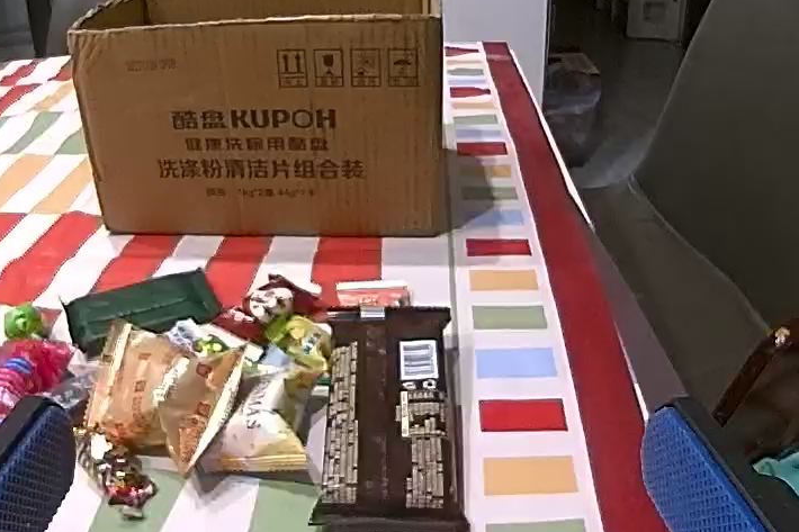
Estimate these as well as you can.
3 cm: is the long dark brown chocolate bar at (389, 416) wider than that? True or false?
Answer:
True
how far away is the brown cardboard box at (251, 102) from the camera in this shot
Give it in centimeters.
Answer:
40.2 cm
